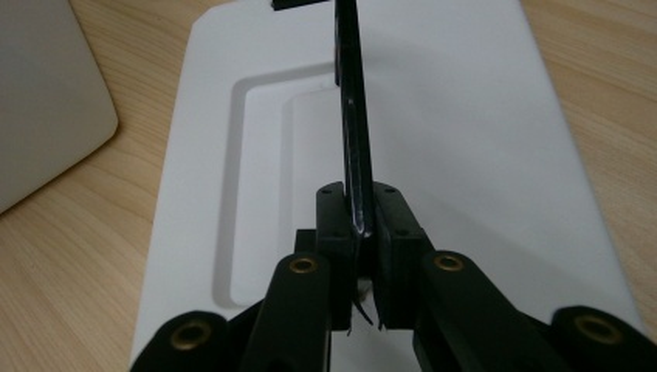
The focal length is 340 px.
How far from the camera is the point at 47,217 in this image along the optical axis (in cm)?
20.6

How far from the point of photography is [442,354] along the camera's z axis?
65mm

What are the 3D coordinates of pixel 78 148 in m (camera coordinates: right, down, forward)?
(-0.149, -0.022, 0.200)

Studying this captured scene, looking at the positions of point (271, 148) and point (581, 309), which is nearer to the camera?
point (581, 309)

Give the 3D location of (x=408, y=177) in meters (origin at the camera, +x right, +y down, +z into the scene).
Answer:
(0.040, -0.004, 0.166)

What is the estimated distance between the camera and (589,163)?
0.508 ft

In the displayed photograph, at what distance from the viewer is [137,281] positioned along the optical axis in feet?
0.597

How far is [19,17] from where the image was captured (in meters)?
0.173

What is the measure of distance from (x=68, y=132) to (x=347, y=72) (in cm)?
17.6

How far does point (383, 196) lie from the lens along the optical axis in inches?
3.72

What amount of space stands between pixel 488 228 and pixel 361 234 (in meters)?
0.086

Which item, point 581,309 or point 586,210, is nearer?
point 581,309

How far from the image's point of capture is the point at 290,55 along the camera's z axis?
0.204 metres

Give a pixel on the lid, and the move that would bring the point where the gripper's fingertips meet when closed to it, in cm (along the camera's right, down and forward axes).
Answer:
(456, 140), offset (5.5, -2.9, 5.5)

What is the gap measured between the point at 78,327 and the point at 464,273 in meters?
0.206

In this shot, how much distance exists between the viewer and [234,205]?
0.182 metres

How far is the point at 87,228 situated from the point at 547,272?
0.237m

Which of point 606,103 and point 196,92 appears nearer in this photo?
point 606,103
